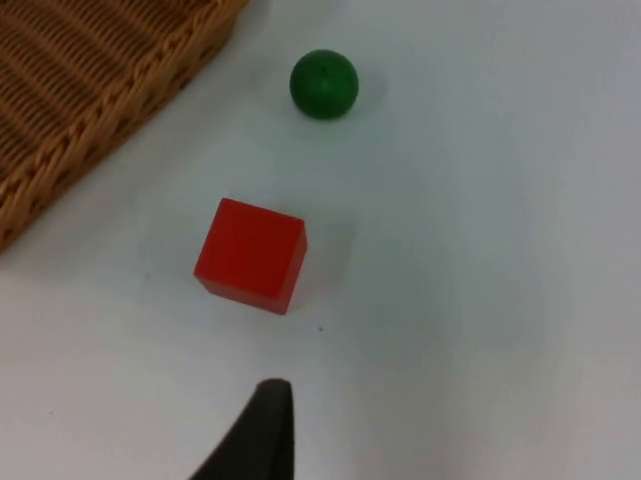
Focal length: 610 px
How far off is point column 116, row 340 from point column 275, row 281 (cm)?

About 11.4 cm.

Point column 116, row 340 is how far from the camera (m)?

About 0.373 m.

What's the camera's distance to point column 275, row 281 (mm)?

About 331 mm.

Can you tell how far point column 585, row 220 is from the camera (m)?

About 0.391 m.

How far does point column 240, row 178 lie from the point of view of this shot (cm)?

About 40.4 cm.

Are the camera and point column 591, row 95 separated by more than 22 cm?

Yes.

